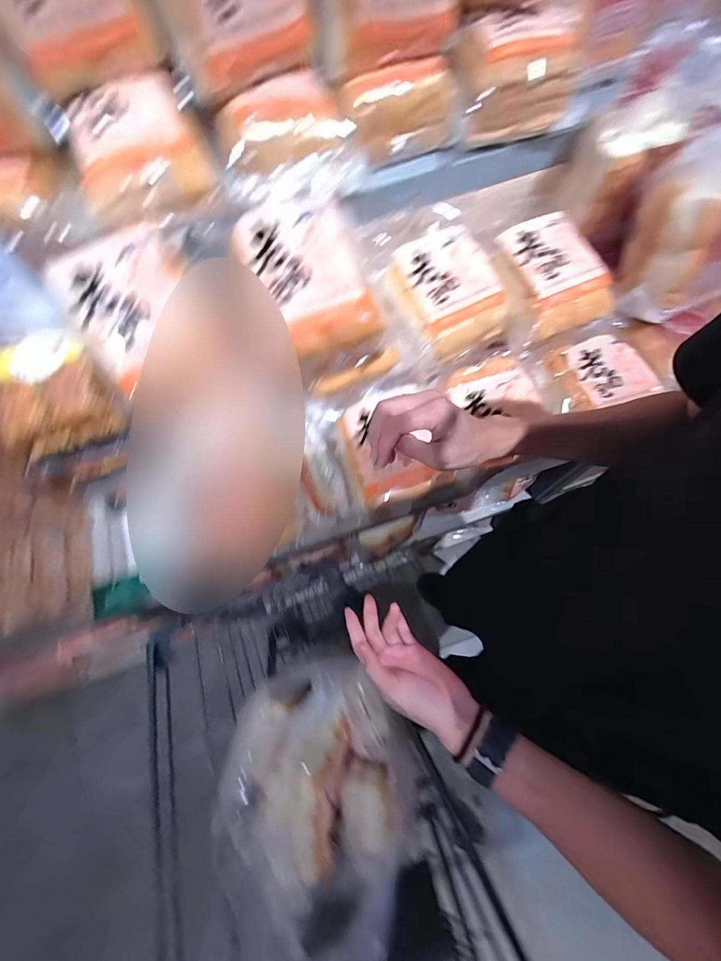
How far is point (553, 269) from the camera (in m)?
0.533
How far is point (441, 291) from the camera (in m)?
0.532
